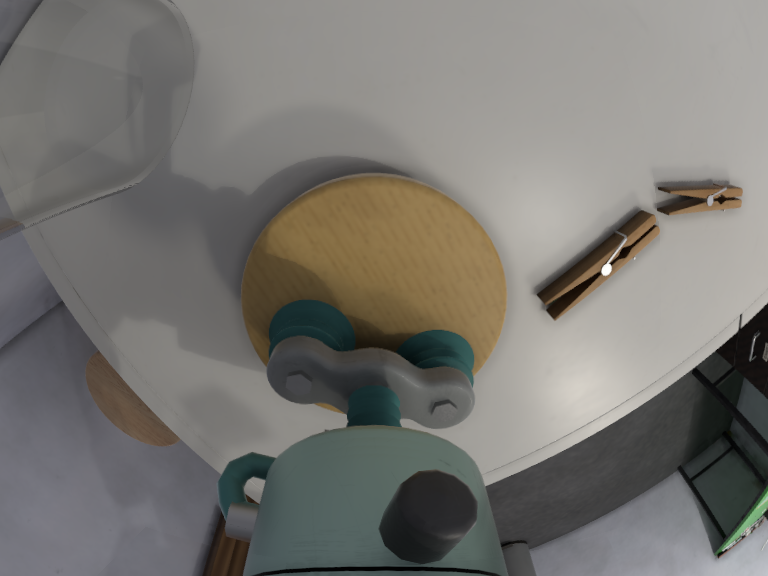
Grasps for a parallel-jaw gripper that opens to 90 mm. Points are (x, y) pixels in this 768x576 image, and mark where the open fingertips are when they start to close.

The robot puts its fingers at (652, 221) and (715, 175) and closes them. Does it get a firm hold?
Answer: No

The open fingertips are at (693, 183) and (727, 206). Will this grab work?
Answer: No

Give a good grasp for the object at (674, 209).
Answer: [[698, 227], [702, 165]]

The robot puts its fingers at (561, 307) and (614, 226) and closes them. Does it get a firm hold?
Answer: No

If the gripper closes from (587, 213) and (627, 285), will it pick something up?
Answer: Yes

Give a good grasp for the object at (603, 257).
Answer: [[585, 232], [610, 287]]

